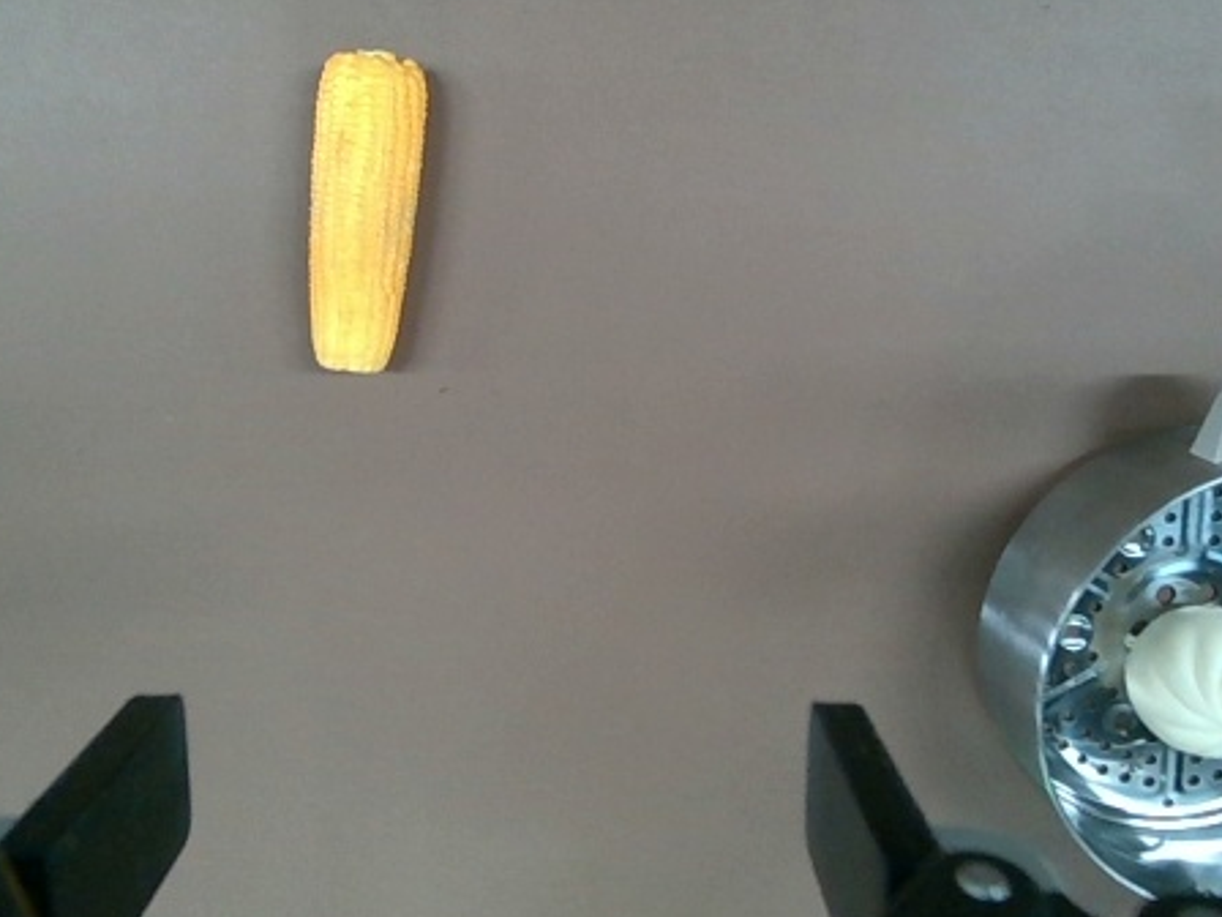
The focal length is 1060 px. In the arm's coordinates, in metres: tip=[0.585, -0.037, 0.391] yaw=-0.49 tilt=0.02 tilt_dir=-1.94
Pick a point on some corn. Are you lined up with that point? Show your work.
Corn: at (366, 162)
Spot straight below the gripper: (547, 358)
Error right in the image ≈ -0.082 m
Error up in the image ≈ 0.101 m
Image right, in the arm's axes = (cos(yaw), sin(yaw)) = (cos(-0.49), sin(-0.49)) = (0.882, -0.471)
Image up, in the arm's axes = (-sin(yaw), cos(yaw)) = (0.471, 0.882)
Move = error right × image right + error up × image up = -0.082 × (0.882, -0.471) + 0.101 × (0.471, 0.882) = (-0.025, 0.128) m
Target = tip + move = (0.585, -0.037) + (-0.025, 0.128) = (0.560, 0.091) m
Length of the move = √((-0.025)² + 0.128²) = 0.130 m
Lined up (within 0.02 m)? 0.130 ≥ 0.02, so no
